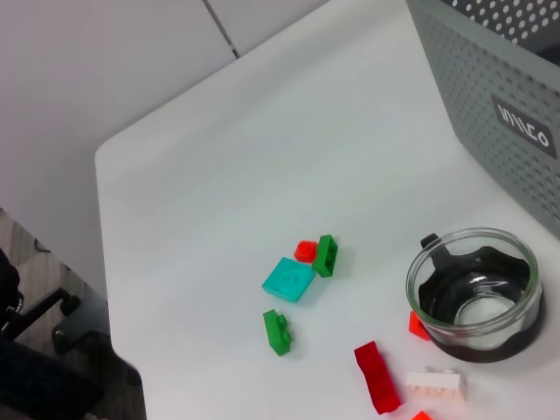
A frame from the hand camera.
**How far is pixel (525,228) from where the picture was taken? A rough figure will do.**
0.40 m

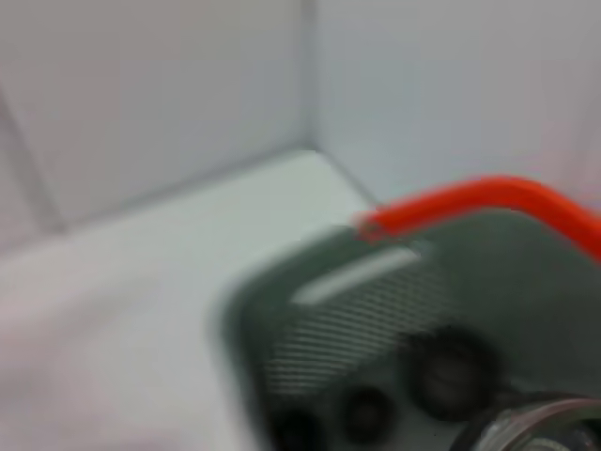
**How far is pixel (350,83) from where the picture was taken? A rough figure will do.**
0.66 m

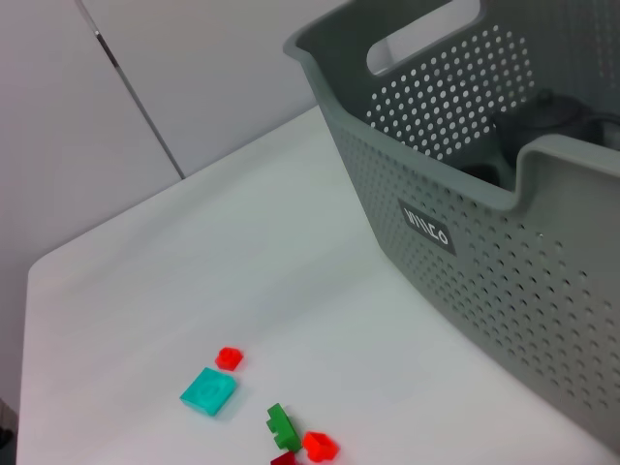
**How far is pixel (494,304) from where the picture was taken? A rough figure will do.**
0.31 m

